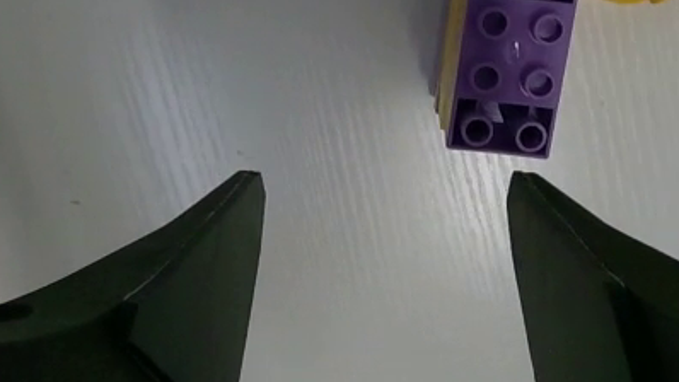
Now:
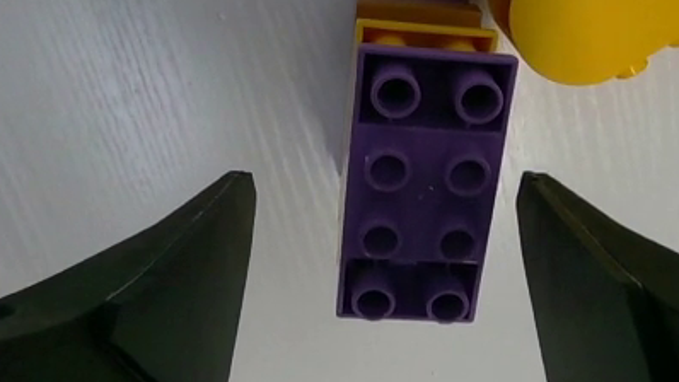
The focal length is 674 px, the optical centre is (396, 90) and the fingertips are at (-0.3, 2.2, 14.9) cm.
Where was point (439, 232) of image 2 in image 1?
[527, 77]
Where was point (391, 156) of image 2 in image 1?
[497, 13]
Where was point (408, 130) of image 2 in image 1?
out of view
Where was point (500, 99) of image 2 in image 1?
out of view
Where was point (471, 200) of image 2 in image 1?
[552, 50]
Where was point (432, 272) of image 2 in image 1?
[520, 112]
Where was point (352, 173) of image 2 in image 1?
[468, 28]
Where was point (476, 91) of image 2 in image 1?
out of view
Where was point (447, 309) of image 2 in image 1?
[530, 140]
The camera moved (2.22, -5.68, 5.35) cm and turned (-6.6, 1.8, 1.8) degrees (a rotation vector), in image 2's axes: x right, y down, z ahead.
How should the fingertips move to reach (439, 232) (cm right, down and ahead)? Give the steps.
In image 1: (527, 77)
Lens distortion: small
Corrected for the turn = (527, 77) rotated by (6.6, -1.8, -1.8) degrees = (505, -5)
Shift in y = -5 - 232 = -237 px
Pixels from centre = -5 - 90 = -95 px
Depth = (focal length · move down - pixels from centre · move ahead) / shift = (674 · (-5.68) - (-95) · 5.35) / (-237) = (-3828.32 - (-508.25)) / (-237) = -3320.07 / (-237) = 14.0 cm
Right of the camera = (x - centre x) · depth / focal length = (439 - 396) · 14.0 / 674 = 0.9 cm
Down from the camera = (y - centre y) · depth / focal length = (232 - 90) · 14.0 / 674 = 2.9 cm
Offset = (right, down, depth) - fingertips = (0.9, 2.9, 14.0) - (-0.3, 2.2, 14.9) = (1.2, 0.7, -0.9) cm
Between the fingers? yes
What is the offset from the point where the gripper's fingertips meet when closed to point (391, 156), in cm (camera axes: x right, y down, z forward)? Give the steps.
In image 1: (497, 13)
Lens distortion: small
Corrected for the turn = (497, 13) rotated by (6.6, -1.8, -1.8) degrees = (474, -69)
Shift in y = -69 - 156 = -225 px
Pixels from centre = -69 - 90 = -159 px
Depth = (focal length · move down - pixels from centre · move ahead) / shift = (674 · (-5.68) - (-159) · 5.35) / (-225) = (-3828.32 - (-850.65)) / (-225) = -2977.67 / (-225) = 13.2 cm
Right of the camera = (x - centre x) · depth / focal length = (391 - 396) · 13.2 / 674 = -0.1 cm
Down from the camera = (y - centre y) · depth / focal length = (156 - 90) · 13.2 / 674 = 1.3 cm
Offset = (right, down, depth) - fingertips = (-0.1, 1.3, 13.2) - (-0.3, 2.2, 14.9) = (0.2, -0.9, -1.7) cm
Between the fingers? no
